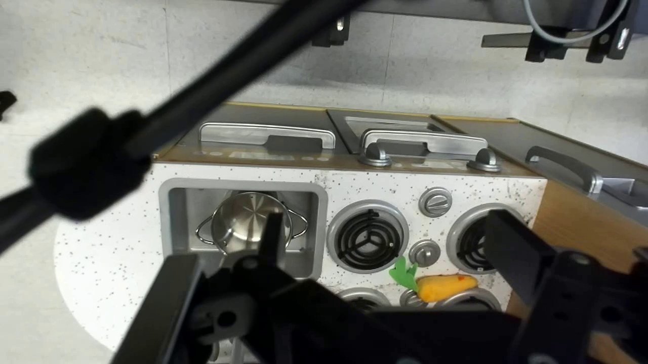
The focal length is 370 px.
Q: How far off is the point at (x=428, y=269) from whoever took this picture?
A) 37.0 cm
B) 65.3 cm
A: B)
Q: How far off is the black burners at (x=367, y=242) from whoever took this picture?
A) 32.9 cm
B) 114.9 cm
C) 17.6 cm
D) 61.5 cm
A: D)
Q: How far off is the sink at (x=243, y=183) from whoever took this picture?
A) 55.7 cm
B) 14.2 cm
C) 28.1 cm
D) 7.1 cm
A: A)
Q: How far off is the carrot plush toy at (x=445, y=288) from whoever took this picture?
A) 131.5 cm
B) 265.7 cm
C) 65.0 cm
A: C)
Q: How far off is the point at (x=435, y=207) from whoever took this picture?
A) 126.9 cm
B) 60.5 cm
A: B)
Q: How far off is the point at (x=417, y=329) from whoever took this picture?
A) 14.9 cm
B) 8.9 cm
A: B)
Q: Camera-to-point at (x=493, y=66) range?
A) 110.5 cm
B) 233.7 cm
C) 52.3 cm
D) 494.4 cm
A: A)
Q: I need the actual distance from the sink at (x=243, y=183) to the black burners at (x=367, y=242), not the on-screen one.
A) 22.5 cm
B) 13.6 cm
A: A)
